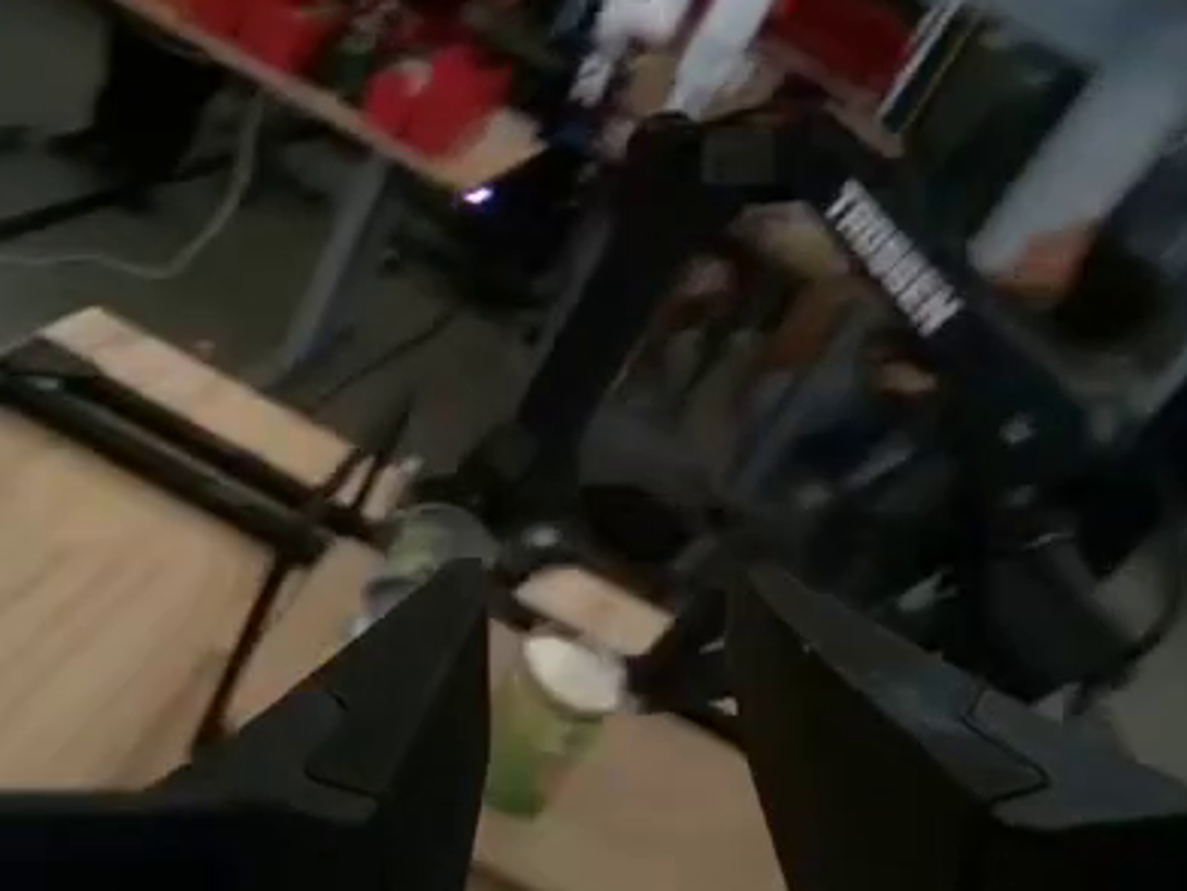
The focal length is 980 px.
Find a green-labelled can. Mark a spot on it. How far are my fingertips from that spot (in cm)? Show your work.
Where the fingertips would meet: pixel (626, 617), depth ≈ 11.0 cm
Green-labelled can: pixel (561, 692), depth ≈ 55.2 cm
Forward = object depth - fingertip depth = 55.2 - 11.0 = 44.2 cm
Right of the fingertips ≈ 0.4 cm
Down from the fingertips ≈ 12.0 cm
Total distance = √(forward² + right² + down²) = √(44.2² + 0.4² + 12.0²) = 45.8 cm
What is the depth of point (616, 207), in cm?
59.3
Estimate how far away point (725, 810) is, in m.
0.687
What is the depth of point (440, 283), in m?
3.629
